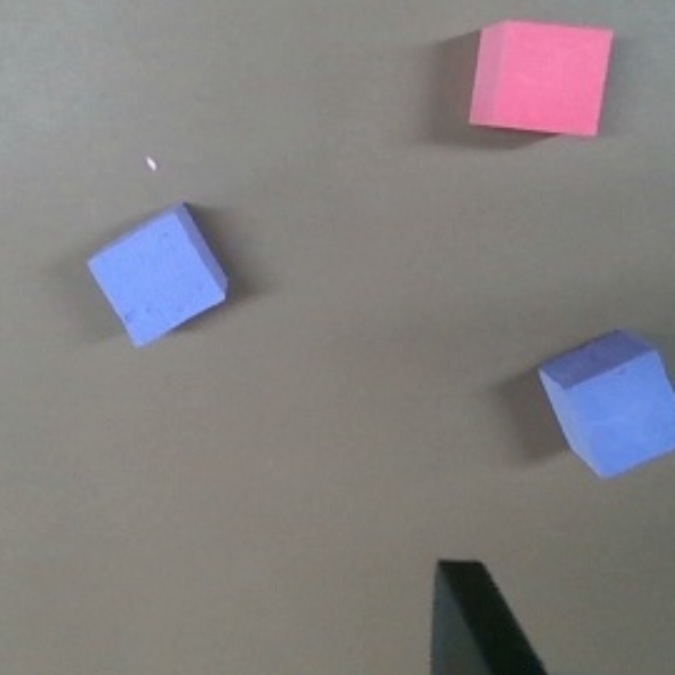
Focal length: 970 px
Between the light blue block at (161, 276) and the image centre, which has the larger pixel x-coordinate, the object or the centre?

the centre

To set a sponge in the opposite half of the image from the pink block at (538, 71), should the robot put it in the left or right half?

left

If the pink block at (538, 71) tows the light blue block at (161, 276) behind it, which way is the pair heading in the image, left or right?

right

